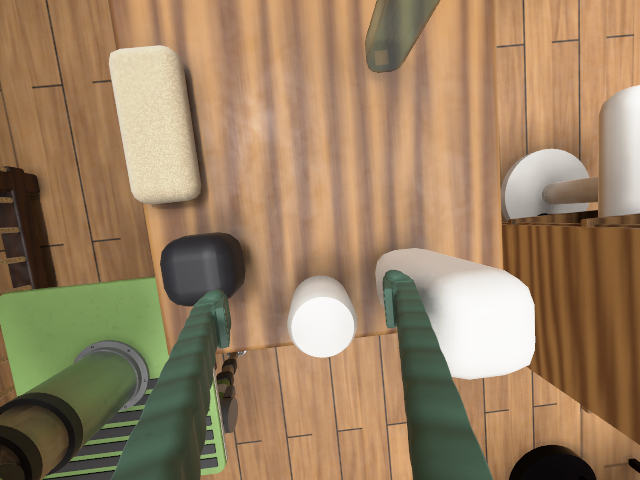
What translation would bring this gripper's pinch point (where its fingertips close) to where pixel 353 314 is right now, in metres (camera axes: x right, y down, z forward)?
(0.053, 0.035, 0.069)

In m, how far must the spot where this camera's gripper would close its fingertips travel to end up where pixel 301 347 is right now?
0.100

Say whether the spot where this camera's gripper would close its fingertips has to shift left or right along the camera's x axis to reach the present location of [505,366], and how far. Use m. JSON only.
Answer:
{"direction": "right", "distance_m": 0.152}

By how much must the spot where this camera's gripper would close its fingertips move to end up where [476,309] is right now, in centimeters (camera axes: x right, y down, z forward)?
(12.7, -0.6, -5.0)

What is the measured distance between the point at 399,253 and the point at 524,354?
0.159 metres

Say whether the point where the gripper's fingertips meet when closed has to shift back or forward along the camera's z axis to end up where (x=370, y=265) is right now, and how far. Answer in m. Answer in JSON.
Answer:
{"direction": "forward", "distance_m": 0.147}

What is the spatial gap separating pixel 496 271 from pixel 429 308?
64mm

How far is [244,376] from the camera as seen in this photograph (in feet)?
3.929

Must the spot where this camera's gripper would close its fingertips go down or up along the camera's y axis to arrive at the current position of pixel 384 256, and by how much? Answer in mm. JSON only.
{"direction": "up", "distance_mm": 34}

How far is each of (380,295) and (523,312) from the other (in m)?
0.166

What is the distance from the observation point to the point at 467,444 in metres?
0.063

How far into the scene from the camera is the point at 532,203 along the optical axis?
3.690 ft

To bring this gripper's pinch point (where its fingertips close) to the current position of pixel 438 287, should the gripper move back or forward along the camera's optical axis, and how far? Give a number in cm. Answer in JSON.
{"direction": "back", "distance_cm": 3.3}

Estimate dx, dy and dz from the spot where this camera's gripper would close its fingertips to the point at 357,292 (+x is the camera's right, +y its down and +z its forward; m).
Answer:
(0.071, 0.026, 0.150)

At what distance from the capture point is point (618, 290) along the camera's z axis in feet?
1.882

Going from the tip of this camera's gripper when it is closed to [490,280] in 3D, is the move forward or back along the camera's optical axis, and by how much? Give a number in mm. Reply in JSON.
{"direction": "back", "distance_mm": 40}

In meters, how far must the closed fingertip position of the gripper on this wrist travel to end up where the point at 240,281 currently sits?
0.130

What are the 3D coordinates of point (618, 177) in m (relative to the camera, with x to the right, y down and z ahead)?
(0.829, -0.174, 0.668)

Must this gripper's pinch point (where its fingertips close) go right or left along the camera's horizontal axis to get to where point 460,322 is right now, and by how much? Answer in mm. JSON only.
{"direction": "right", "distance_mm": 116}

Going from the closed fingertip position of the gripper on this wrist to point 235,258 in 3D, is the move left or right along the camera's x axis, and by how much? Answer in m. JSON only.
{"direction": "left", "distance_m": 0.095}
